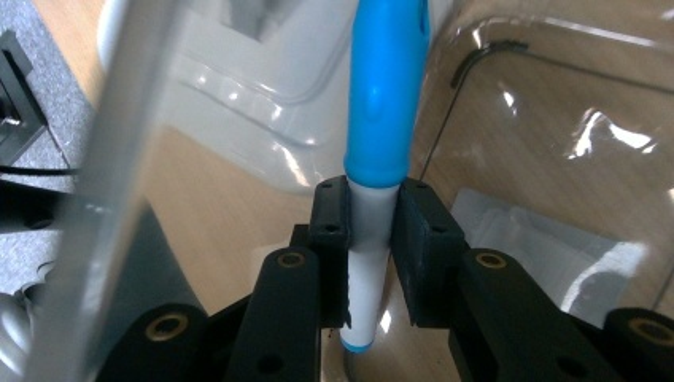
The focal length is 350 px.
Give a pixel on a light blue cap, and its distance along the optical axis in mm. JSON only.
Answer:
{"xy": [385, 88], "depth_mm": 79}

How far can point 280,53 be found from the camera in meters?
0.165

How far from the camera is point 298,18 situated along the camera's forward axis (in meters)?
0.161

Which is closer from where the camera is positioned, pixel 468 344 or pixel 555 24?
pixel 468 344

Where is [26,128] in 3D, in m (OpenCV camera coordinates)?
(-0.967, -0.194, 1.070)

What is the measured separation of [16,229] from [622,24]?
0.546 meters

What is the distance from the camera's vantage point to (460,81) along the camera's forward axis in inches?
5.89

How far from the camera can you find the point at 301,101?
164mm

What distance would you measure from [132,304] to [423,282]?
197 millimetres

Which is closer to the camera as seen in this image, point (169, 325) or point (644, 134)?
point (169, 325)

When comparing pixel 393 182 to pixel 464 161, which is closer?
pixel 393 182

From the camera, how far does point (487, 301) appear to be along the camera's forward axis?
6.0cm

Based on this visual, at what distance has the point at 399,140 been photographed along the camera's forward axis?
88 millimetres

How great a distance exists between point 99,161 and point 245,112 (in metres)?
0.106

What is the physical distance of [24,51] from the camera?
3.539ft

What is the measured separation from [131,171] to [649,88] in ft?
0.826

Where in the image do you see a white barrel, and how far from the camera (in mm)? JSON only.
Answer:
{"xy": [366, 231], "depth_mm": 102}

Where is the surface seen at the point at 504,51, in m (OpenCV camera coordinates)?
(0.071, -0.058, 0.145)

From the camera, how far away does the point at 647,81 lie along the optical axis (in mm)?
132
